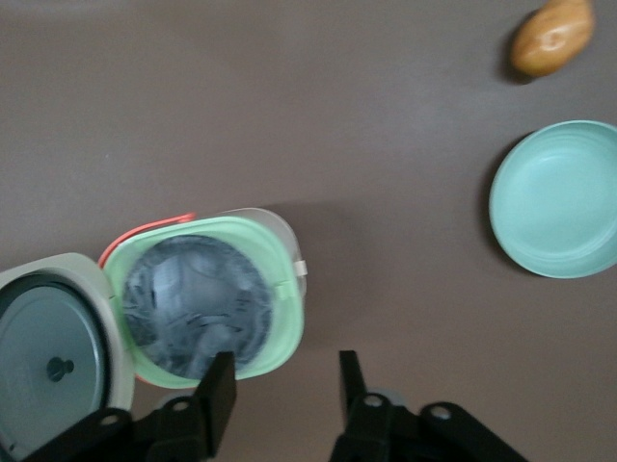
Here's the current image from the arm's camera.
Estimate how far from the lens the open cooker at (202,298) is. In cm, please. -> 33.8 centimeters or so.
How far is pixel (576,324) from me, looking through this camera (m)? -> Depth: 0.508 meters.
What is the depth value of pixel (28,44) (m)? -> Approximately 0.475 meters.
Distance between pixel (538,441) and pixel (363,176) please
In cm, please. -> About 46.4 centimeters.
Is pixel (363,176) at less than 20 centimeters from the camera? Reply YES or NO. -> NO
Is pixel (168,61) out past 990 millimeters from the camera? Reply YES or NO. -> NO
